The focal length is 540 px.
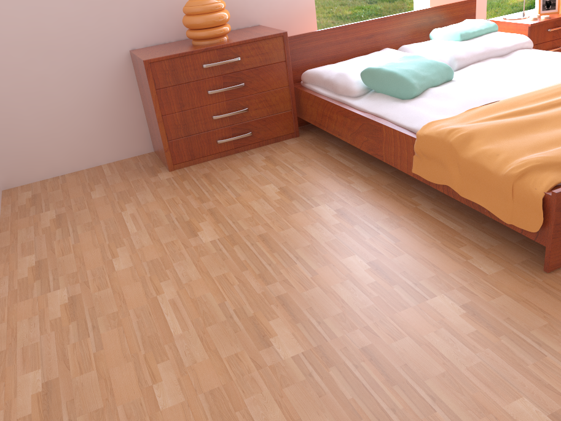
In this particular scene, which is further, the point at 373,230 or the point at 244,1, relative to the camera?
the point at 244,1

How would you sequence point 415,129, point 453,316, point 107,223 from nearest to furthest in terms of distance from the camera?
1. point 453,316
2. point 415,129
3. point 107,223

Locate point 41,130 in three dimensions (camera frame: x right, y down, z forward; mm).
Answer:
(-1351, -452, 3085)

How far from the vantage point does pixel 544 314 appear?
1625mm

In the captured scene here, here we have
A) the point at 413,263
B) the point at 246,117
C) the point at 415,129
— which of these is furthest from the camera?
the point at 246,117

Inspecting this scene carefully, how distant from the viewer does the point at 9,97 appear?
296 centimetres

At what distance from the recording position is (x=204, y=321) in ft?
5.93

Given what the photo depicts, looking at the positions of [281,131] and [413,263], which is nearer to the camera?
[413,263]

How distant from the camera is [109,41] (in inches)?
120

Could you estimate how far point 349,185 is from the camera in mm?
2589

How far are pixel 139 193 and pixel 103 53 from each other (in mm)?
873

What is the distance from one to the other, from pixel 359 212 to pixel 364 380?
0.98 metres

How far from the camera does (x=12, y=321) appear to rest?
1945mm

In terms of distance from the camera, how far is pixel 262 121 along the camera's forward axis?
3.17 metres

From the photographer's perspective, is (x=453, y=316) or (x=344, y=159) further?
(x=344, y=159)

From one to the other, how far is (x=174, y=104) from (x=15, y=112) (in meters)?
0.89

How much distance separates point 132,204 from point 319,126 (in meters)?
1.13

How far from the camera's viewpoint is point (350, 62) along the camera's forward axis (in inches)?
125

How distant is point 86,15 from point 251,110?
1.03 meters

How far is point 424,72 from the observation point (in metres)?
2.73

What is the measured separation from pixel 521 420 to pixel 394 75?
1.79 metres

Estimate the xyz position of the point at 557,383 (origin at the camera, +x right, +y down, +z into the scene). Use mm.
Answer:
(706, 441, 1392)

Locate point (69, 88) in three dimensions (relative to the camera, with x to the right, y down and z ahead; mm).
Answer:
(-1187, -687, 3061)
